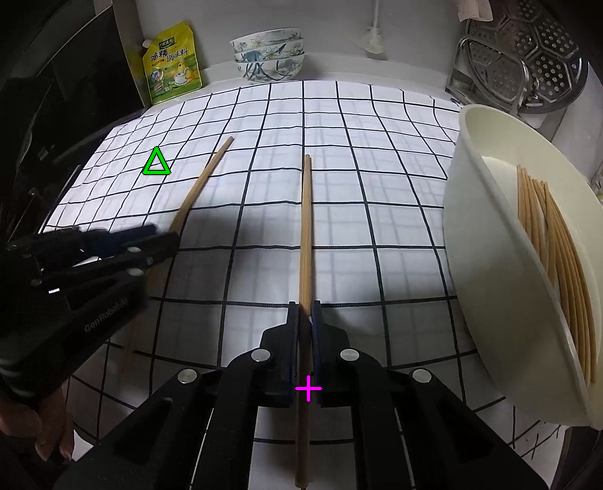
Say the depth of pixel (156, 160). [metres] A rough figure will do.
approximately 0.22 metres
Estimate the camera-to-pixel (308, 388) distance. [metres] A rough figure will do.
approximately 0.11 metres
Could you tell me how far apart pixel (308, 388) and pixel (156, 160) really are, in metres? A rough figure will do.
approximately 0.28 metres
